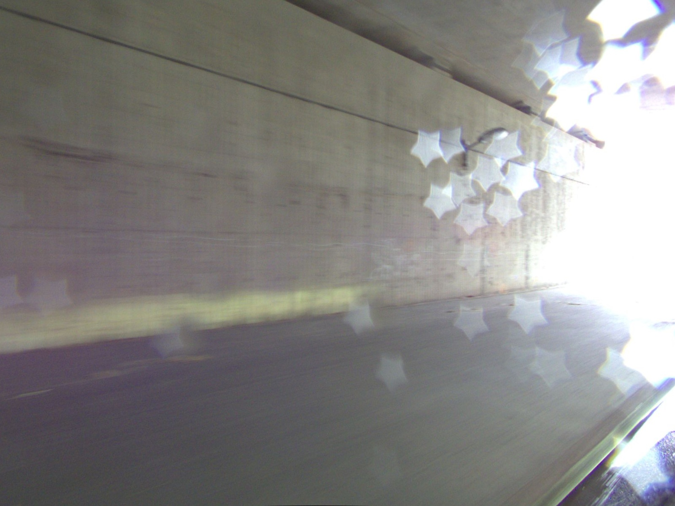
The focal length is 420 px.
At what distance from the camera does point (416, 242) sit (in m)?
9.77

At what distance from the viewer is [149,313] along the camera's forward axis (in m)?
5.70

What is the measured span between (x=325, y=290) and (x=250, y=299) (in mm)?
1622

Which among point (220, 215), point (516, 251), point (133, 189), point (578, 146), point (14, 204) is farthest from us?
point (578, 146)

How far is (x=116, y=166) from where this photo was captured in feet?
17.6

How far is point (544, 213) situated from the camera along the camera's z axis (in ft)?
47.9

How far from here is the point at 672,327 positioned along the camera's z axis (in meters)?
7.78

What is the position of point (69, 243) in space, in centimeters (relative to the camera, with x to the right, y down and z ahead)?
(-330, -11, 501)

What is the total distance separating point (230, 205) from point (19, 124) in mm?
2811

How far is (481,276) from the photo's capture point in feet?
38.8

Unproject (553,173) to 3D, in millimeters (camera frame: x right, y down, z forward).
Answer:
(7592, -2707, 15102)

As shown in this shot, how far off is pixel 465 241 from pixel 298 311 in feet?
18.7

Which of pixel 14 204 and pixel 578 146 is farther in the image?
pixel 578 146

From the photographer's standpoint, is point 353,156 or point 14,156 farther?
point 353,156

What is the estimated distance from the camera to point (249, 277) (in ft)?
22.2

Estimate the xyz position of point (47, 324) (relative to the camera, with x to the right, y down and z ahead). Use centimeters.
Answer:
(-349, 82, 489)

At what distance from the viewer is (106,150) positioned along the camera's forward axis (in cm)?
527

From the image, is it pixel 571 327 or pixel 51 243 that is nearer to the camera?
pixel 51 243

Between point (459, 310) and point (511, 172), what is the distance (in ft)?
19.6

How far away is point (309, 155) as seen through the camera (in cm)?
756

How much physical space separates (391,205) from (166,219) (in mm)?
4898

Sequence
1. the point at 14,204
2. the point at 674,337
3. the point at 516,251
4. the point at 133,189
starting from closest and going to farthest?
1. the point at 14,204
2. the point at 133,189
3. the point at 674,337
4. the point at 516,251

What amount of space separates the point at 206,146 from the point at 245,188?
0.86 meters
